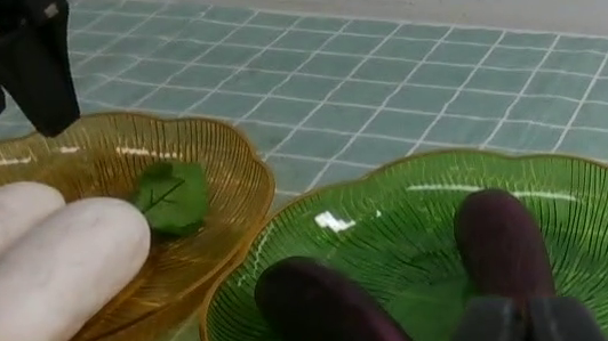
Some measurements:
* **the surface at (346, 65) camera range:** 0.85 m
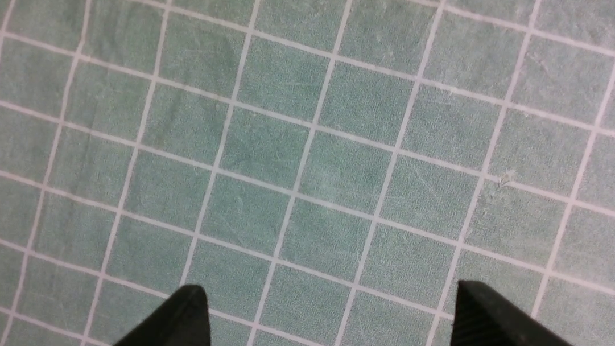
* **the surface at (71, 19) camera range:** 0.31 m
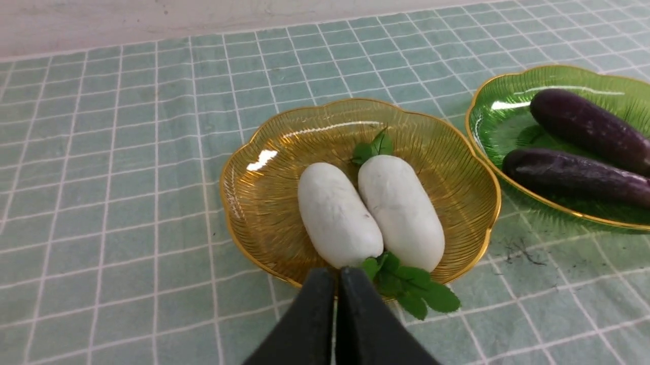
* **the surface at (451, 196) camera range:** 0.44 m
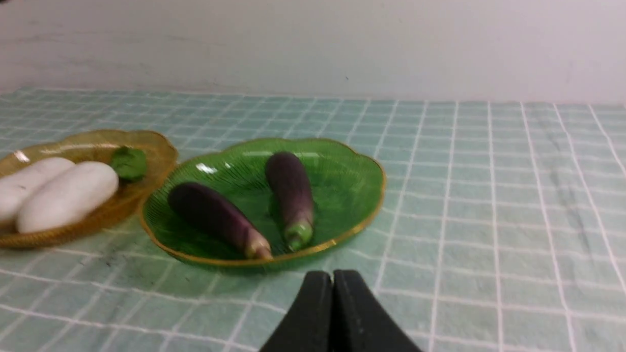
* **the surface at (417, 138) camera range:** 0.66 m
